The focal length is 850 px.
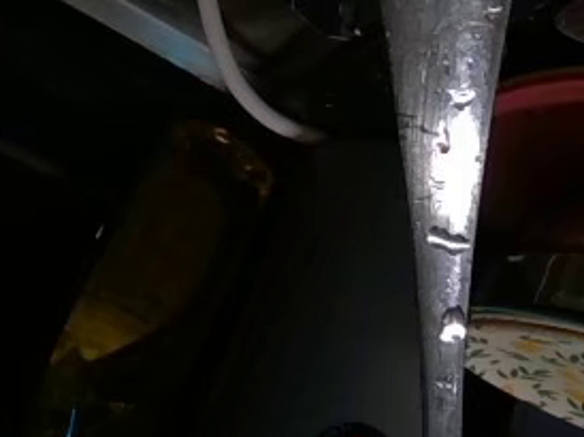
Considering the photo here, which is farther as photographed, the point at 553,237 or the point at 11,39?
the point at 11,39

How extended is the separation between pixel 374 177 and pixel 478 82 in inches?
13.32

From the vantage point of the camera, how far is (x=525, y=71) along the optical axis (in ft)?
0.992

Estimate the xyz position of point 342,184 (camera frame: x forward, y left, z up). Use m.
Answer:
(0.427, -0.025, 0.017)

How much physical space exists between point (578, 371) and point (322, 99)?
17.8 cm

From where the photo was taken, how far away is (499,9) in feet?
0.250

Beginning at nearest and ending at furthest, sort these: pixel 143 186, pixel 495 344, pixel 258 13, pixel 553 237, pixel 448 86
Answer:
pixel 448 86 < pixel 553 237 < pixel 495 344 < pixel 258 13 < pixel 143 186

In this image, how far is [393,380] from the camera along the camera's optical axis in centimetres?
39.5

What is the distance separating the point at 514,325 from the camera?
319 mm

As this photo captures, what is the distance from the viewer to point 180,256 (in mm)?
527

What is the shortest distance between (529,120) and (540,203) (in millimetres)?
48

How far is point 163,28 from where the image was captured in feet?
1.529

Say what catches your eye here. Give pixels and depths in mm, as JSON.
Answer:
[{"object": "wet handle", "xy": [438, 35], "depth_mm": 79}]

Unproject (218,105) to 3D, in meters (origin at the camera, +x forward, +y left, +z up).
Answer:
(0.502, 0.044, 0.067)

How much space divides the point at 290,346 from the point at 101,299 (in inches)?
5.83

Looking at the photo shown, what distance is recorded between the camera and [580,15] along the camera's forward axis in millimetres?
251

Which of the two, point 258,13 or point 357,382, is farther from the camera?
point 258,13

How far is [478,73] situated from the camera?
0.082 meters
